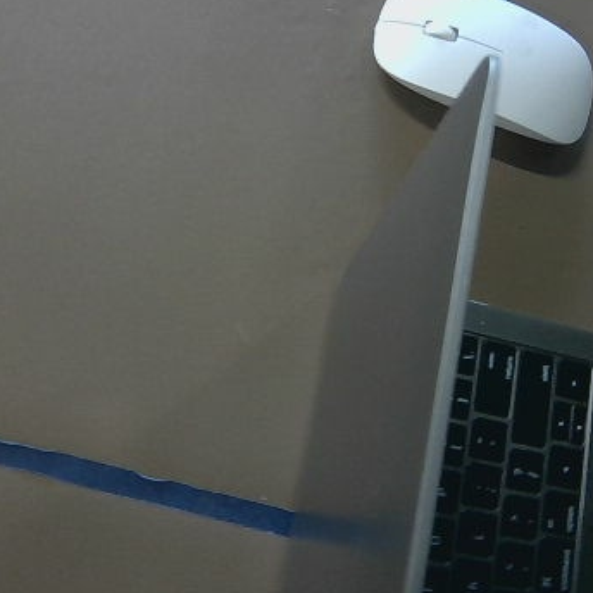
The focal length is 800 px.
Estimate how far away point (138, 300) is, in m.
0.318
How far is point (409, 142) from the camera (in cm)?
36.8
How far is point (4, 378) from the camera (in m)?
0.298
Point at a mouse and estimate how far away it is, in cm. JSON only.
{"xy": [436, 31], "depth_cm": 35.8}
